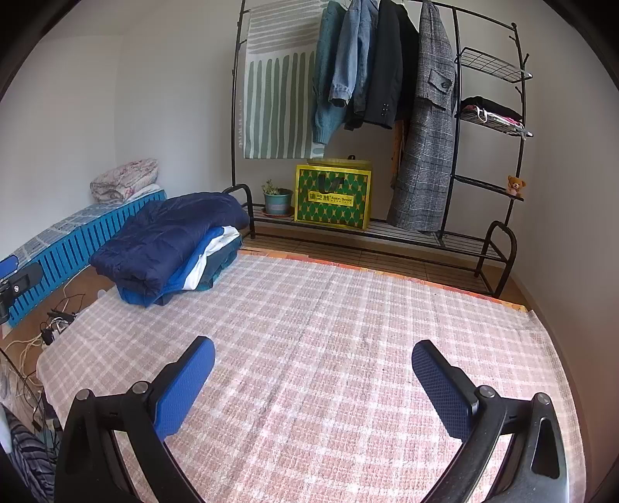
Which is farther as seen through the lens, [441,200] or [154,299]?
[441,200]

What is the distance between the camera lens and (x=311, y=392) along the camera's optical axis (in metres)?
0.303

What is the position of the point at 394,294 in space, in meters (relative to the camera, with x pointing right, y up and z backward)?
(0.182, -0.060, -0.496)

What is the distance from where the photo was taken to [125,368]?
0.984 ft

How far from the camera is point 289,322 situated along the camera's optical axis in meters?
0.426

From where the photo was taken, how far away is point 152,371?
310 millimetres

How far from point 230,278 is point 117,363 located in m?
0.329

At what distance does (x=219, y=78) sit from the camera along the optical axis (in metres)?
1.247

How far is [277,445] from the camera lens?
23.1 centimetres

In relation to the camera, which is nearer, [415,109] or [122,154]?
[415,109]

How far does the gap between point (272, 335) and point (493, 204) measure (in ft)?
4.978

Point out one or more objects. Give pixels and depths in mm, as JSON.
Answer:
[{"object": "checked pink mat", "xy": [329, 329], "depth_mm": 411}, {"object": "black metal garment rack", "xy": [452, 240], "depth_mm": 1144}]

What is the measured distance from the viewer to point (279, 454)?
0.220 metres

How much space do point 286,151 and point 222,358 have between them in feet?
3.257

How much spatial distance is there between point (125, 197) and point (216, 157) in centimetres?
91.9

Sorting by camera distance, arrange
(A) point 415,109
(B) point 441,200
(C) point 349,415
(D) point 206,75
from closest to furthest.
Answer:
(C) point 349,415 → (A) point 415,109 → (B) point 441,200 → (D) point 206,75

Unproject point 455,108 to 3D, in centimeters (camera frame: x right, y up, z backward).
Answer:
(62.1, 68.1, -72.1)

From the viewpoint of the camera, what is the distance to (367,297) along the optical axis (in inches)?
19.20
